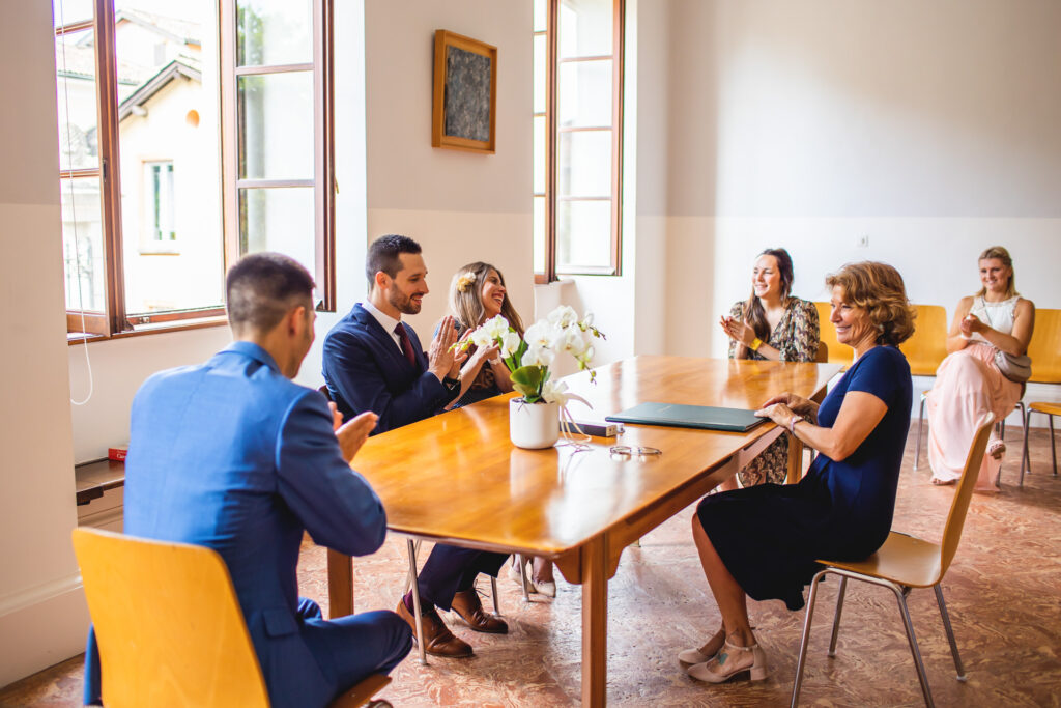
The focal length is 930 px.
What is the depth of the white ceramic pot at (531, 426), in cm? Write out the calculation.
Opposite edges: (520, 397), (520, 448)
Actual size ≈ 13.5 cm
Size in the image = 448 − 397 = 51 px
Depth = focal length × actual size / size in the image = 930 × 13.5 / 51 = 246.2 cm
